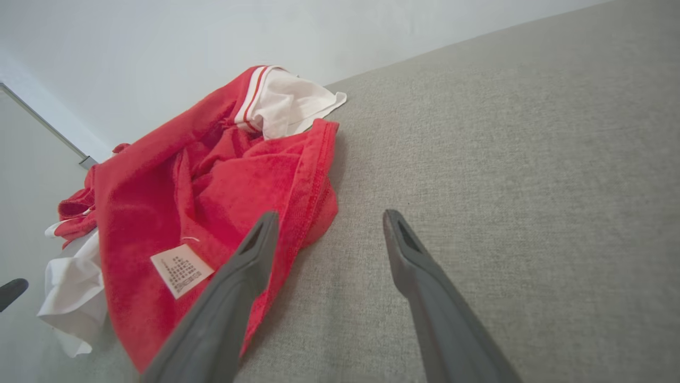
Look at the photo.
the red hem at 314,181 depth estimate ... 7.0 inches.
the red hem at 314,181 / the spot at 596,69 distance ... 8.4 inches.
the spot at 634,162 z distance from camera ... 4.8 inches.
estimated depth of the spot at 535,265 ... 4.5 inches.
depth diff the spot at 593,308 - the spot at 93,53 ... -22.1 inches.
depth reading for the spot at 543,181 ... 5.4 inches.
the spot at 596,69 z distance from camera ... 6.8 inches.
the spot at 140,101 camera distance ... 28.8 inches.
